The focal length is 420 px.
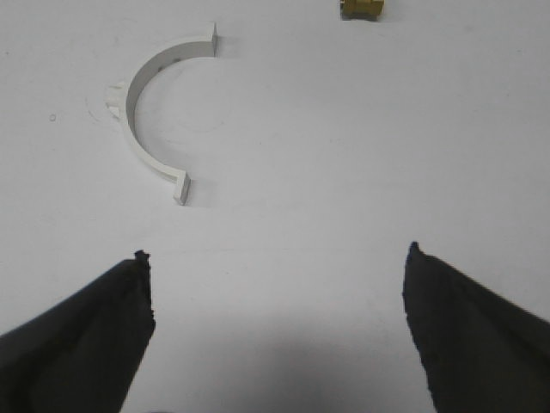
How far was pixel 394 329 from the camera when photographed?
0.970 feet

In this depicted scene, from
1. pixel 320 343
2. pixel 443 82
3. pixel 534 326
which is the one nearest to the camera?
pixel 534 326

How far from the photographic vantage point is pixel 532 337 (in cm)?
7.3

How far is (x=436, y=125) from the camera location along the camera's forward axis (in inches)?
13.55

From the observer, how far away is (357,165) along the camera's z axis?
332 millimetres

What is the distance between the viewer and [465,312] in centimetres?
8.8

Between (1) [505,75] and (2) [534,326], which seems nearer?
(2) [534,326]

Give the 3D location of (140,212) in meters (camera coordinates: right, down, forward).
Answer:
(-0.101, 0.019, 0.315)

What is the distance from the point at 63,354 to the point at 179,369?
0.233 meters

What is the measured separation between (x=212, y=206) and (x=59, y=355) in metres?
0.248

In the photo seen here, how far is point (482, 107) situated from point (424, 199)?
0.096m

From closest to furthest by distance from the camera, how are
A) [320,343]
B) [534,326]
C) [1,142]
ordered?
[534,326] → [320,343] → [1,142]

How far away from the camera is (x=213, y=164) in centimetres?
32.9

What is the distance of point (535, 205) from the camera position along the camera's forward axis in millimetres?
326

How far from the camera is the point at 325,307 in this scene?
29.9 cm

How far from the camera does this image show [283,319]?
0.295 m

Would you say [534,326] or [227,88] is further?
[227,88]

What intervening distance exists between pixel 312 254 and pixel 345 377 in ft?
0.277

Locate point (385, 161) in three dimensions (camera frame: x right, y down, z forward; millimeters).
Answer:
(87, -21, 334)

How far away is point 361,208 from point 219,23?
20.2cm

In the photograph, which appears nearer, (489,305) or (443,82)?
(489,305)

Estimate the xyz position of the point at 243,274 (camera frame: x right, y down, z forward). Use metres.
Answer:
(-0.023, 0.063, 0.304)

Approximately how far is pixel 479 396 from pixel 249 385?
22.7 cm
